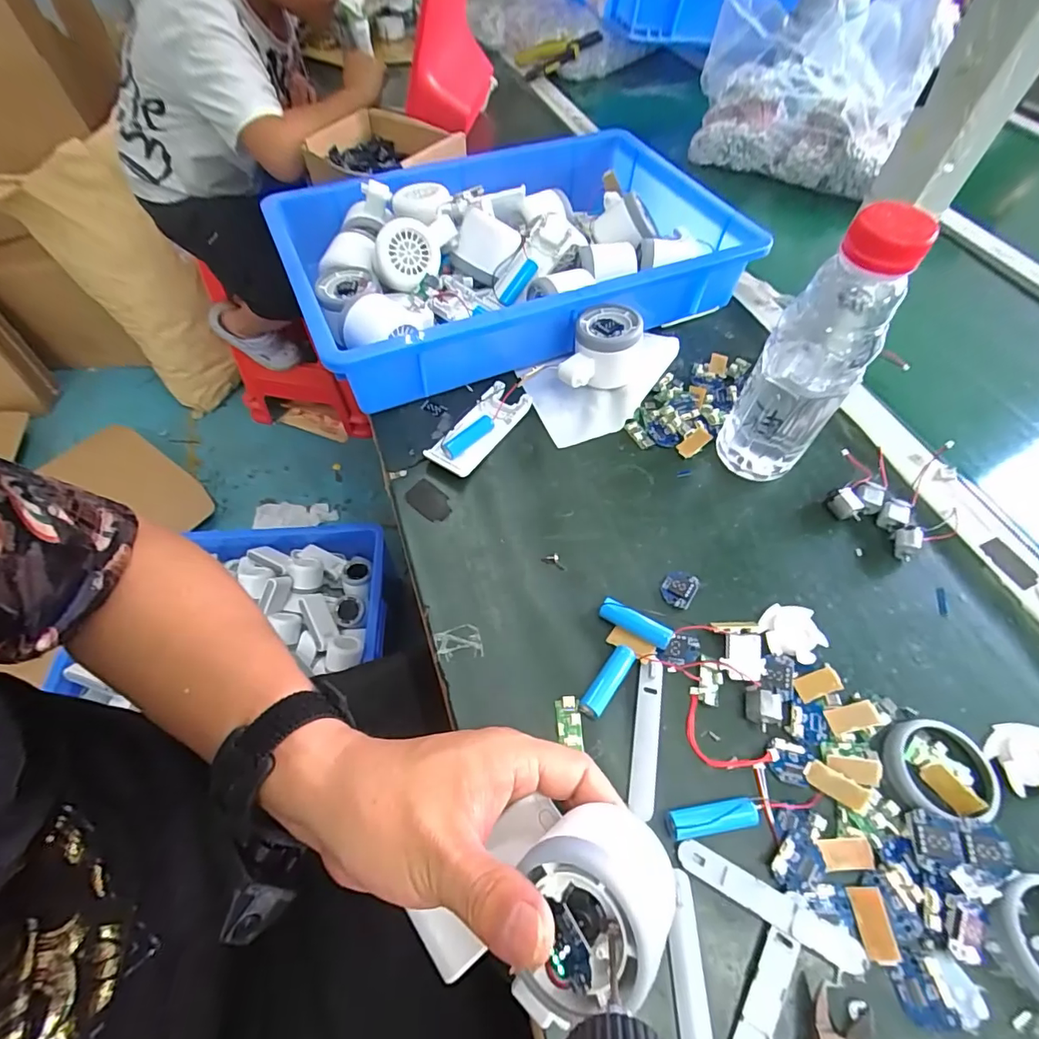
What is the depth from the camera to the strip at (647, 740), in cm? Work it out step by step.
Edges: (651, 659), (640, 818)
Actual size parallel to the image plane ≈ 9.8 cm
Size in the image = √((651 − 640)² + (818 − 659)²) = 159 px
Focal length ≈ 500 px
Distance = focal length × actual size / size in the image = 500 × 9.8 / 159 = 30.8 cm
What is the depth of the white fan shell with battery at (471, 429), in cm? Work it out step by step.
Edges: (439, 466), (522, 385)
Actual size parallel to the image plane ≈ 9.9 cm
Size in the image = √((522 − 439)² + (466 − 385)²) = 116 px
Distance = focal length × actual size / size in the image = 500 × 9.9 / 116 = 42.7 cm
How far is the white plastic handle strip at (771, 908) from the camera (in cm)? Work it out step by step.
Edges: (680, 844), (867, 967)
Actual size parallel to the image plane ≈ 11.8 cm
Size in the image = √((867 − 680)² + (967 − 844)²) = 224 px
Distance = focal length × actual size / size in the image = 500 × 11.8 / 224 = 26.3 cm
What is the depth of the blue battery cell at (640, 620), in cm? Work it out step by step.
Edges: (601, 605), (670, 642)
Actual size parallel to the image plane ≈ 5.3 cm
Size in the image = √((670 − 601)² + (642 − 605)²) = 78 px
Distance = focal length × actual size / size in the image = 500 × 5.3 / 78 = 34.0 cm
